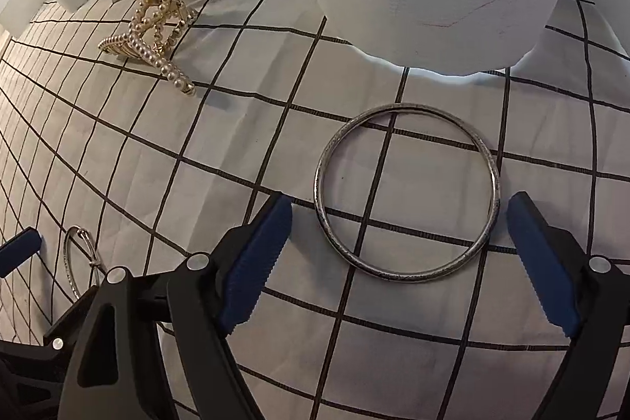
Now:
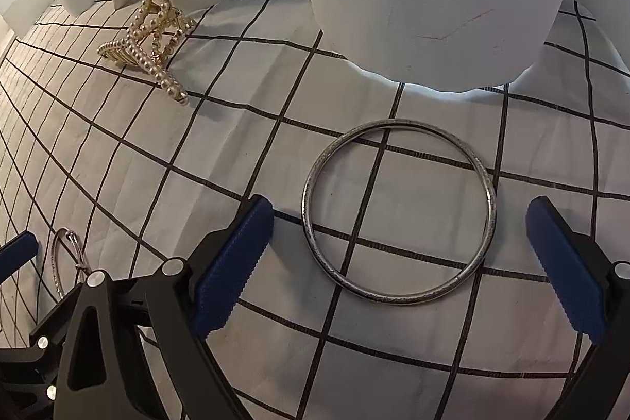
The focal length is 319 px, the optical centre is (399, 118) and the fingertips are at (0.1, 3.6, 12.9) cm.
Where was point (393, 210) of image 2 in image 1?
[403, 191]
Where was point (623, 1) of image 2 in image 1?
out of view
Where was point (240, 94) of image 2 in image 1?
[247, 82]
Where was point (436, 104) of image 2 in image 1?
[440, 88]
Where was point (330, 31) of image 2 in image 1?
[337, 19]
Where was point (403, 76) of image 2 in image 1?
[408, 61]
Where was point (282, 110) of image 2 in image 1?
[290, 96]
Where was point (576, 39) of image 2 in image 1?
[575, 22]
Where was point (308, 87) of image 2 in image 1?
[314, 73]
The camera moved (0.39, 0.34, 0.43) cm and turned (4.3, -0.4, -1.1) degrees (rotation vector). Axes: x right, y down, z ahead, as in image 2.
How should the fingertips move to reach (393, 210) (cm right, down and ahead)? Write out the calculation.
In image 1: (403, 191)
Lens distortion: small
With the camera's turn undone = (403, 191) rotated by (-4.3, 0.4, 1.1) degrees = (404, 217)
Parallax in x = 404 - 393 = 11 px
Pixels from centre = 404 - 399 = 5 px
Depth = (focal length * move right - pixels from centre * move ahead) / parallax = (319 * 0.39 - 5 * 0.43) / 11 = (124.41 - 2.15) / 11 = 122.26 / 11 = 11.1 cm
Right of the camera = (x - centre x) * depth / focal length = (393 - 399) * 11.1 / 319 = -0.2 cm
Down from the camera = (y - centre y) * depth / focal length = (210 - 118) * 11.1 / 319 = 3.2 cm
Offset = (right, down, depth) - fingertips = (-0.2, 3.2, 11.1) - (0.1, 3.6, 12.9) = (-0.3, -0.4, -1.8) cm
Is that point where the fingertips would close? yes
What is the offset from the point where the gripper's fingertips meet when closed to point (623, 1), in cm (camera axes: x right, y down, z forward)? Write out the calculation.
In image 1: out of view, so can't triangulate
Estimated depth ~ 13.7 cm
Right of the camera ~ 12.6 cm
Down from the camera ~ -6.6 cm
Offset = (right, down, depth) - fingertips = (12.6, -6.6, 13.7) - (0.1, 3.6, 12.9) = (12.5, -10.2, 0.8) cm
Is that point where the fingertips would close? no
